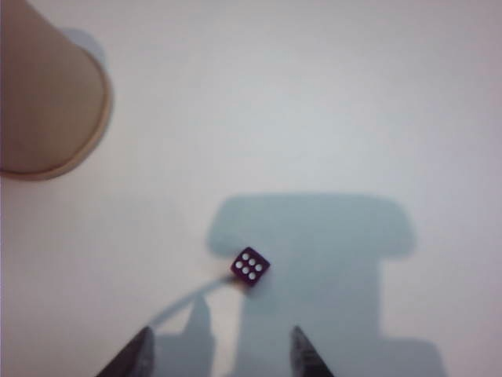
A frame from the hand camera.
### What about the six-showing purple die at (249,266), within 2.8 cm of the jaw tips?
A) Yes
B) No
B) No

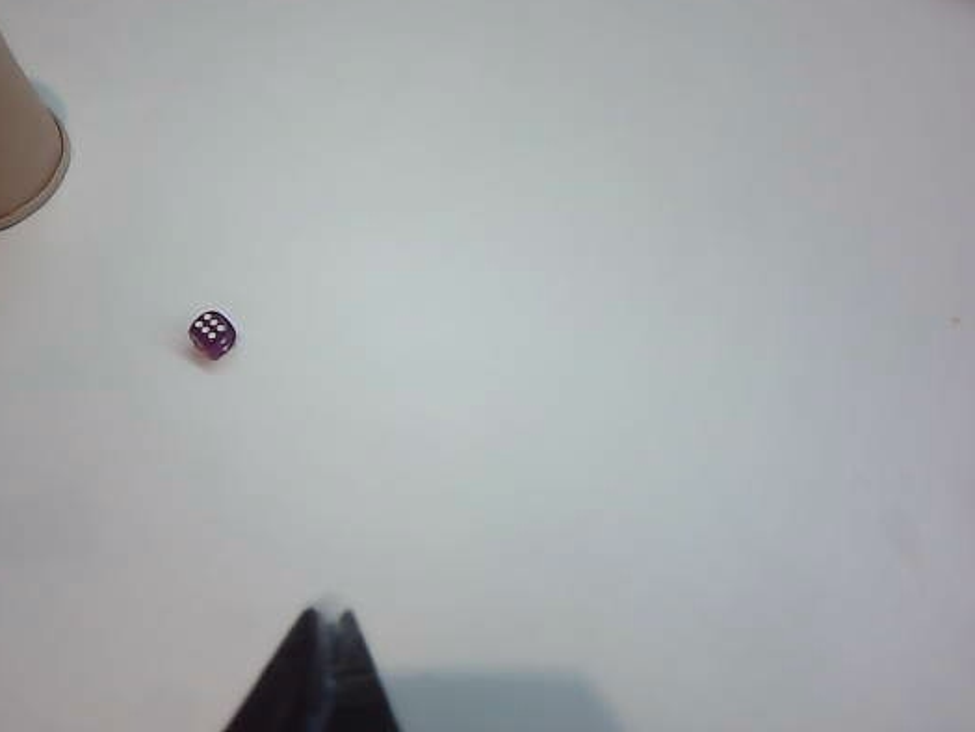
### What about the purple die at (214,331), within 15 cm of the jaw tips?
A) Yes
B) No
B) No

